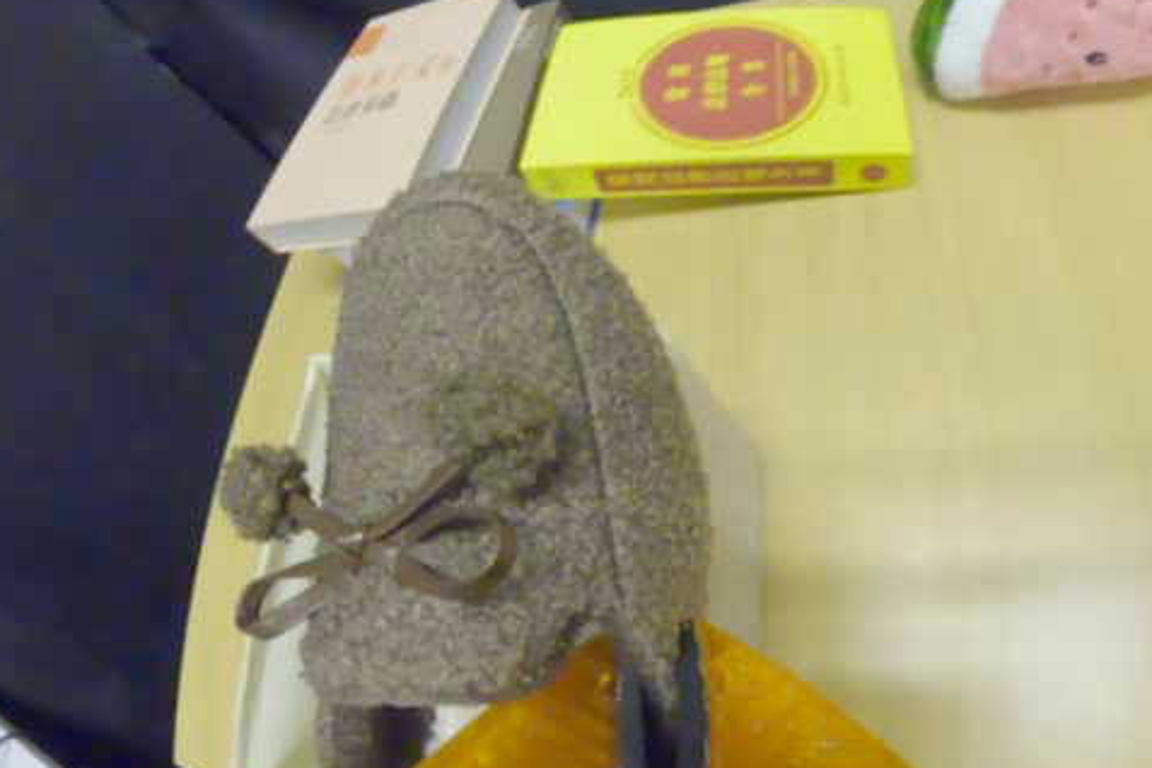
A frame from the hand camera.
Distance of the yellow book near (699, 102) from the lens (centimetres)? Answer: 53.5 cm
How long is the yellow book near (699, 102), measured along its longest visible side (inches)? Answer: 10.5 in
